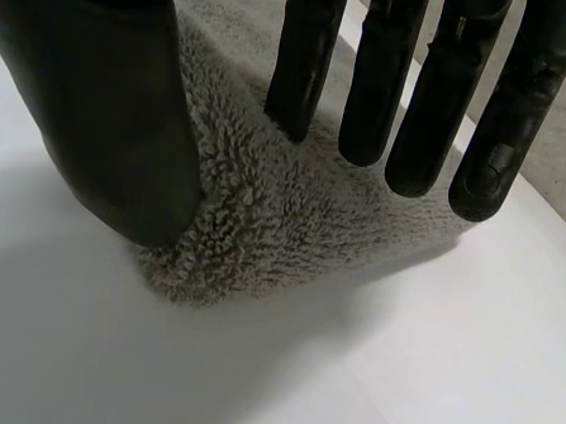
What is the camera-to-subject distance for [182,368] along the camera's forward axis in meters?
0.118

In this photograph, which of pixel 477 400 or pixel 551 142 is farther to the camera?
pixel 551 142

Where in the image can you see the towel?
(265, 215)

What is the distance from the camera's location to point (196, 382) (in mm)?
118

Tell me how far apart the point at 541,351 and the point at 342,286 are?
0.476 ft

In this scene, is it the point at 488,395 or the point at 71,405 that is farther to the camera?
the point at 488,395

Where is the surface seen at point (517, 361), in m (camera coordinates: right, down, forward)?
(0.111, 0.071, 0.226)

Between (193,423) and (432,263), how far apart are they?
156 mm

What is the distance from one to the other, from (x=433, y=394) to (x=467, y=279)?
0.314ft

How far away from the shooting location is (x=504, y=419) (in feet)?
0.615

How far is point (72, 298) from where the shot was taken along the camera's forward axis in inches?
4.49

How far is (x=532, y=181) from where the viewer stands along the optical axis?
606mm

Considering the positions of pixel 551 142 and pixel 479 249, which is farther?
pixel 551 142

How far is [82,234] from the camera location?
0.126 m

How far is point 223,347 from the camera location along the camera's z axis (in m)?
0.129

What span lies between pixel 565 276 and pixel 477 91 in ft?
1.054

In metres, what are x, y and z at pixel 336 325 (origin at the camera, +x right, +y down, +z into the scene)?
(0.018, 0.037, 0.162)

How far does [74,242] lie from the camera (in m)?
0.123
